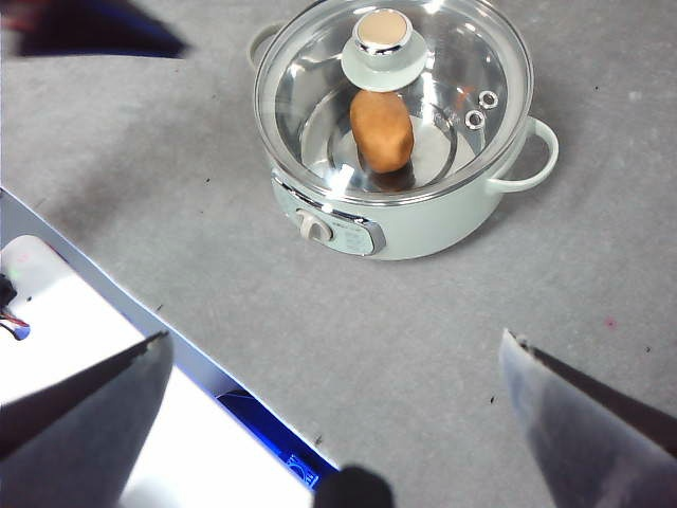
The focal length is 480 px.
Question: Quick one: fingertip distance to the pot near (424, 229) (m)?
Answer: 0.29 meters

Question: Q: how far are the fingertips from the sage-green knob near (381, 43) (m)?
Answer: 0.29 meters

Question: distance from fingertips to the potato near (381, 129) (m)?
Answer: 0.33 meters

